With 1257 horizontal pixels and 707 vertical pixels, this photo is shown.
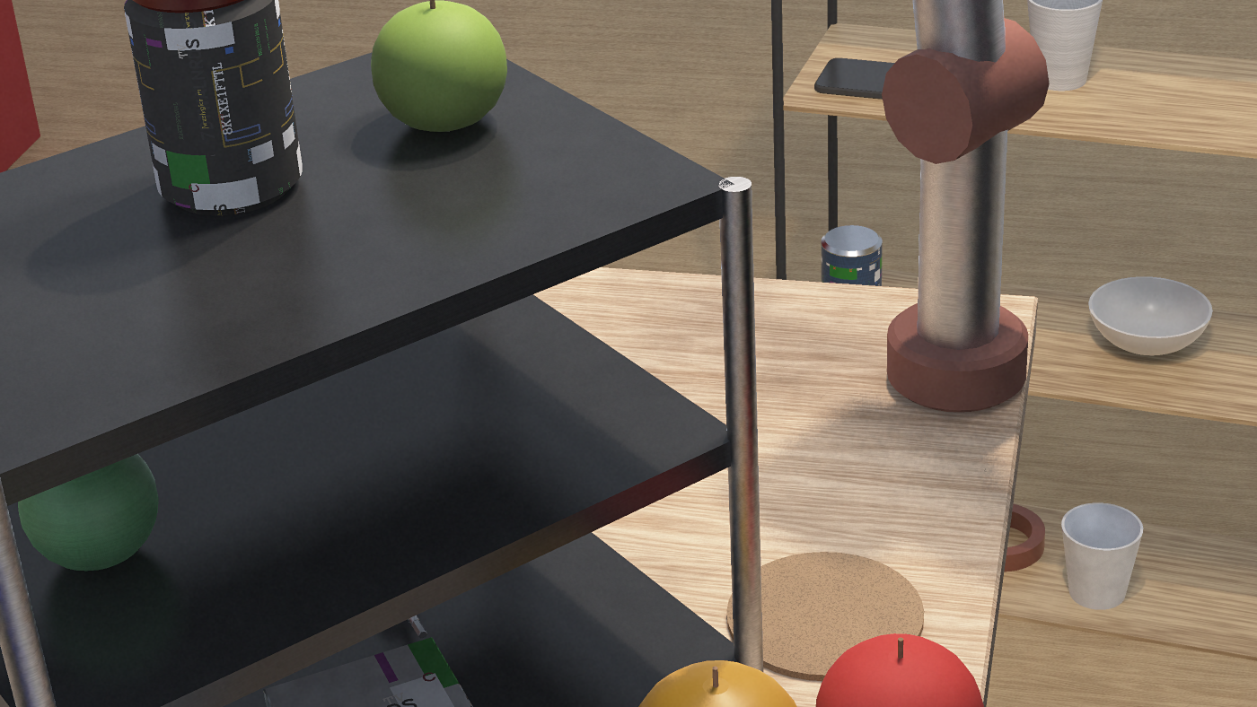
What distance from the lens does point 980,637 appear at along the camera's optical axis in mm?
1112

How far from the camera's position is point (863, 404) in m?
1.300

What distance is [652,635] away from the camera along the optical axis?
1104mm

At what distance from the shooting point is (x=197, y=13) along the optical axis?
0.898 m

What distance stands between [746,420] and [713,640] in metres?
0.147

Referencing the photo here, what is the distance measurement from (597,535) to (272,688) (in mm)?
230

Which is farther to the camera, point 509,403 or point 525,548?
point 509,403

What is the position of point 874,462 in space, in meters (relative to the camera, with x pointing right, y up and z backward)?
(0.140, -0.062, -1.248)

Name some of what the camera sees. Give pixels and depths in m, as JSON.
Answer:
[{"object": "ball", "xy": [93, 516], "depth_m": 0.920}]

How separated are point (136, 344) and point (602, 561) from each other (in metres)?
0.366

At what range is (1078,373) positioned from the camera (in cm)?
234.6

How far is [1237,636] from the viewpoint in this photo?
243.2 centimetres

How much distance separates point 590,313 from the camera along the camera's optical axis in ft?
4.614

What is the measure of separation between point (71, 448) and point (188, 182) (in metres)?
0.174

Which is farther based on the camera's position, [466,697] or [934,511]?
[934,511]

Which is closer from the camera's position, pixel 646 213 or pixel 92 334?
pixel 92 334

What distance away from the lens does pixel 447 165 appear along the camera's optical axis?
0.979m

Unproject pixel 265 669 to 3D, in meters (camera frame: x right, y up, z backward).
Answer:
(-0.149, -0.130, -0.900)
